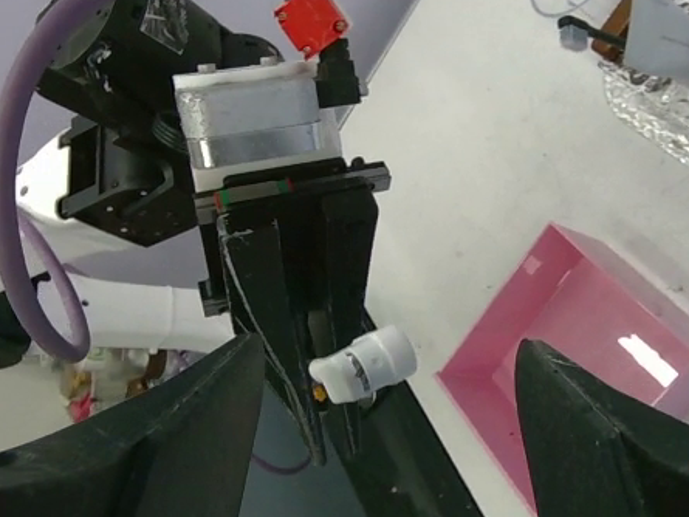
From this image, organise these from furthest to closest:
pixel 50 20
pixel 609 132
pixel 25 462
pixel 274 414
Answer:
pixel 274 414 → pixel 609 132 → pixel 50 20 → pixel 25 462

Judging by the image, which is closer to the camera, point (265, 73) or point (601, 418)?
point (601, 418)

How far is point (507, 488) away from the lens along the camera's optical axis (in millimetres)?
527

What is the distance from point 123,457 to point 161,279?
920mm

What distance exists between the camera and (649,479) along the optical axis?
6.7 centimetres

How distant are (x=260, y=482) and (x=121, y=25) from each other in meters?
0.709

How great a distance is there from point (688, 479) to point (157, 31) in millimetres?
253

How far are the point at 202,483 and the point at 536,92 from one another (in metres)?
0.552

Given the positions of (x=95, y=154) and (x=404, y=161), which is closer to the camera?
(x=95, y=154)

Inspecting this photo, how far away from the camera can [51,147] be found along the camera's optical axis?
1.225 feet

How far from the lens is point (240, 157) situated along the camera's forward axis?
0.195 meters

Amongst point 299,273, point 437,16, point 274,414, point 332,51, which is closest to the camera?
point 332,51

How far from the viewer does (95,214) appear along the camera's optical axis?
0.345 metres

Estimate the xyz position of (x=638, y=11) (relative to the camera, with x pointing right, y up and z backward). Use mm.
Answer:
(158, 133, -315)

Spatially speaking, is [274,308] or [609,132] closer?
[274,308]

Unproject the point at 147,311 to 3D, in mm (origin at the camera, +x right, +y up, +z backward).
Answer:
(-176, -48, -565)

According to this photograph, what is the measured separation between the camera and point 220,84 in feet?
0.616

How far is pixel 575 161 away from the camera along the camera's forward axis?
0.529 m

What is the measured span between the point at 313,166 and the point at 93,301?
1.166 ft

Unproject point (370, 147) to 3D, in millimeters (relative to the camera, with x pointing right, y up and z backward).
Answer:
(34, 138, -764)

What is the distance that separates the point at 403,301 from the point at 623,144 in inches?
11.19

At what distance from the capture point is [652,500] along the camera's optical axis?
0.067 metres

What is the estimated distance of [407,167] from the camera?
2.312 ft
